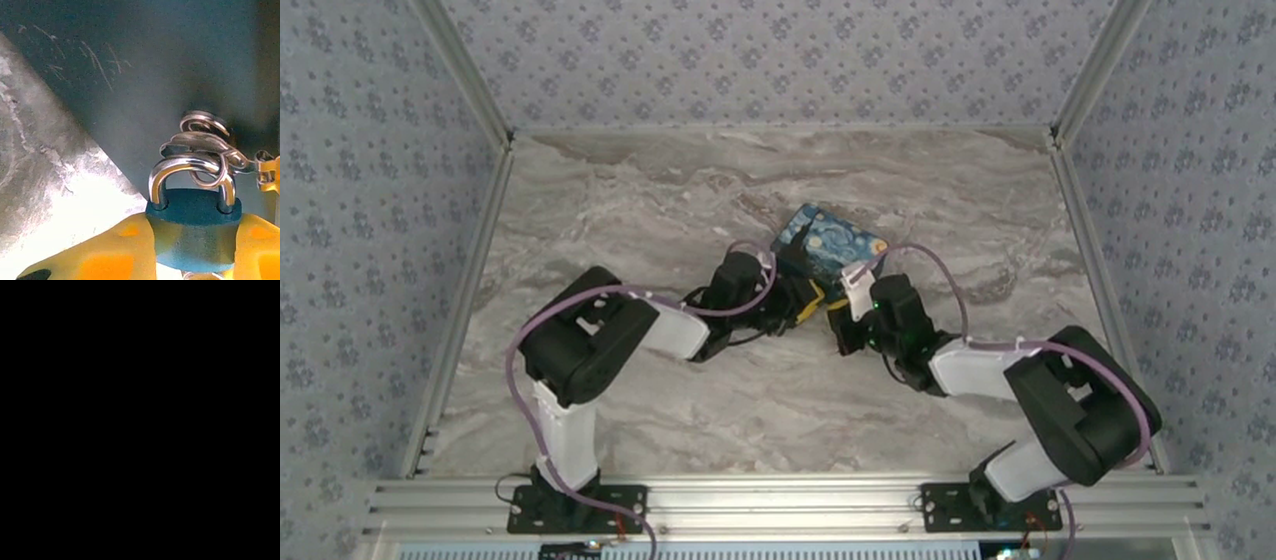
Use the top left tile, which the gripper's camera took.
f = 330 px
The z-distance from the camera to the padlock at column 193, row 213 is 3.3 inches.
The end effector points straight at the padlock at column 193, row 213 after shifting 0.0 inches to the right and 0.5 inches up.
